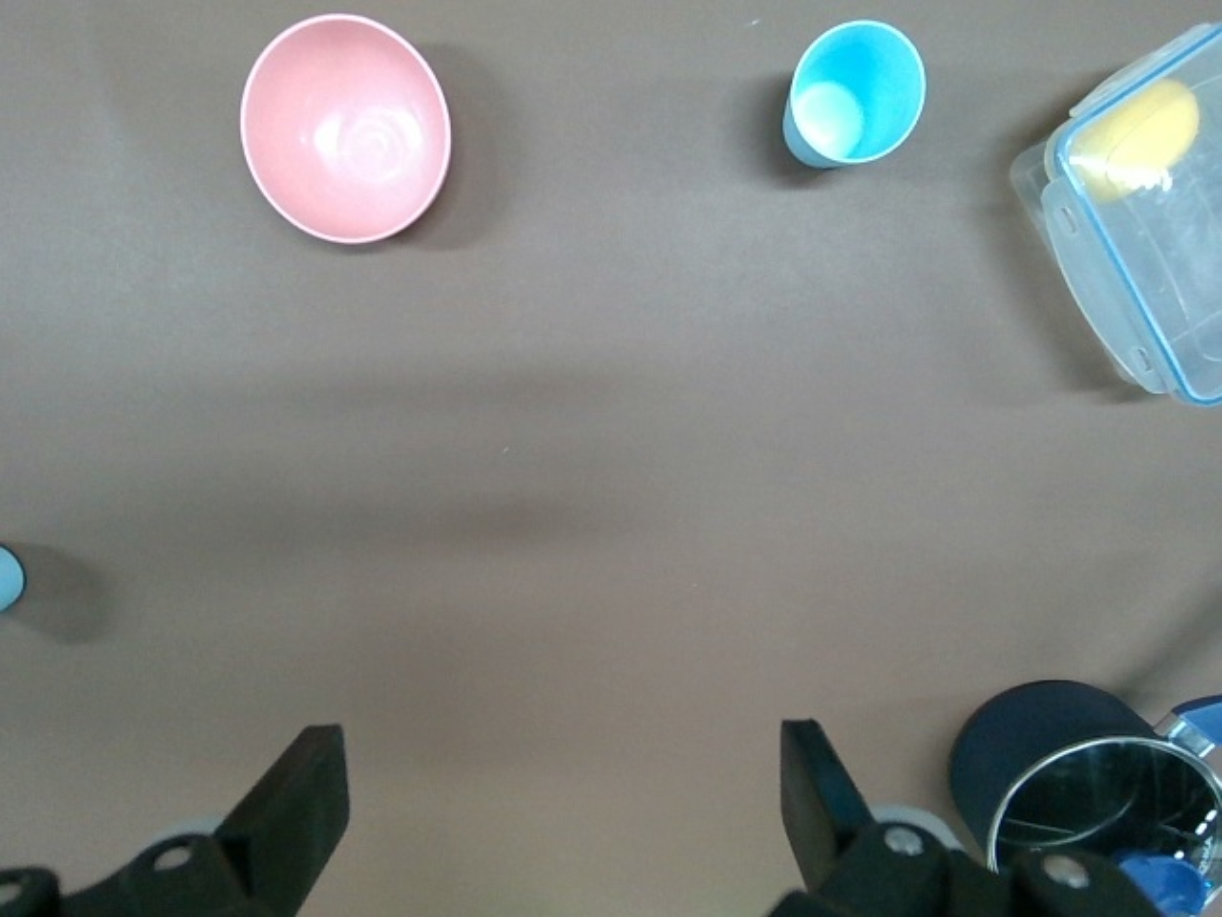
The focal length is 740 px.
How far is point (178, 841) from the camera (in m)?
0.11
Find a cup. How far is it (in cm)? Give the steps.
Location: (854, 104)
Edges: (789, 94), (925, 94)
Size in pixels = 925 - 789 = 136 px
Real size ≈ 8.8 cm
Depth = focal length × real size / size in pixels = 740 × 8.8 / 136 = 47.9 cm
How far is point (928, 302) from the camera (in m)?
0.52
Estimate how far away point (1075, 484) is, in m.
0.55
